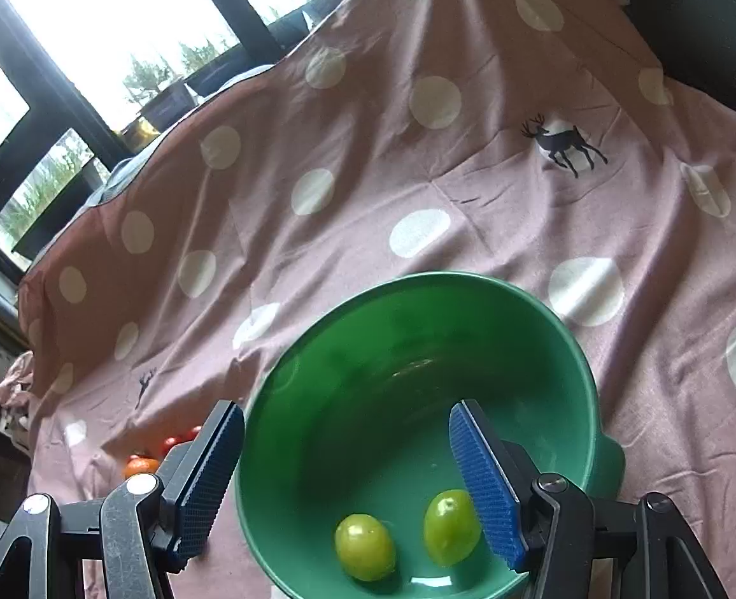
<question>camera to the point at 509,414 distance pls</question>
<answer>Close to 23.6 cm.</answer>
<question>Which is further off, the point at 395,333 or the point at 277,252?</question>
<answer>It's the point at 277,252.</answer>
<question>What's the camera's distance to the point at 90,158?</question>
<answer>Maybe 101.4 cm.</answer>
<question>Distance between the point at 591,86 and the point at 509,414 please</question>
<answer>That's roughly 38.2 cm.</answer>
<question>What is the depth value of the point at 591,86?</question>
<answer>Close to 35.5 cm.</answer>
<question>the point at 412,104 further than 20 cm from cam
Reply YES or NO.</question>
<answer>YES</answer>
<question>Less than 32 cm between the lens and the point at 92,420? Reply YES or NO.</question>
<answer>NO</answer>
